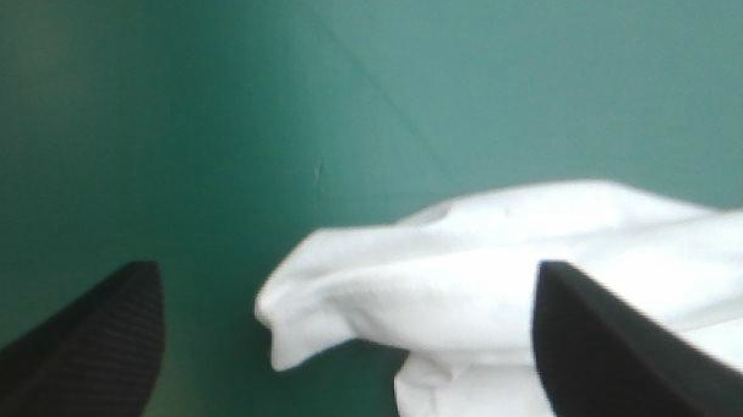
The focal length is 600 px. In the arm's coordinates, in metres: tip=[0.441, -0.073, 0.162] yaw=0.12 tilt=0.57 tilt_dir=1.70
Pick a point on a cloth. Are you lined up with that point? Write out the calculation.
Cloth: pixel (437, 284)
Spot straight below the gripper: (355, 290)
Error right in the picture ≈ 0.028 m
Error up in the picture ≈ 0.001 m
Picture right, in the arm's axes = (cos(yaw), sin(yaw)) = (cos(0.12), sin(0.12)) = (0.993, 0.120)
Picture up, in the arm's axes = (-sin(yaw), cos(yaw)) = (-0.120, 0.993)
Move = error right × picture right + error up × picture up = 0.028 × (0.993, 0.120) + 0.001 × (-0.120, 0.993) = (0.028, 0.004) m
New position = tip + move = (0.441, -0.073) + (0.028, 0.004) = (0.469, -0.069) m
Distance to move = √(0.028² + 0.004²) = 0.028 m
Lined up (within 0.02 m)? 0.028 ≥ 0.02, so no
